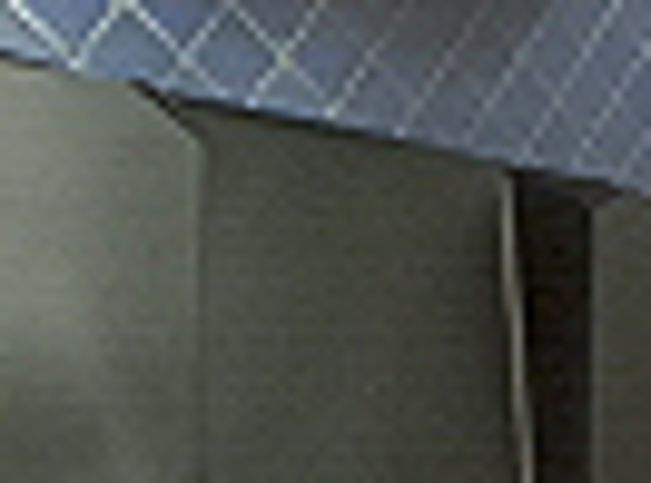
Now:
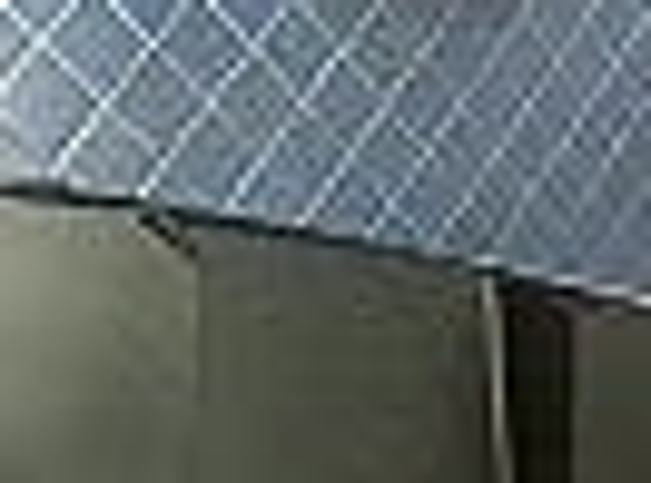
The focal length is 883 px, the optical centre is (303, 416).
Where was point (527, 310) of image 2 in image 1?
[539, 203]
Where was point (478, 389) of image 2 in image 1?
[491, 283]
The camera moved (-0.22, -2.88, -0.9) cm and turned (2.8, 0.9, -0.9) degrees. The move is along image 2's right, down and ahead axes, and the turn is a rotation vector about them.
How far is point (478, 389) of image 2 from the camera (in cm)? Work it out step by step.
Same point in image 1: (491, 283)
Lens distortion: small
Without the rotation = (491, 283) rotated by (-2.8, -0.9, 0.9) degrees = (477, 330)
Shift in y = 330 - 389 = -59 px
Pixels from centre = 330 - 416 = -86 px
Depth = (focal length · move down - pixels from centre · move ahead) / shift = (883 · (-2.88) - (-86) · (-0.9)) / (-59) = (-2543.04 - 77.4) / (-59) = -2620.44 / (-59) = 44.4 cm
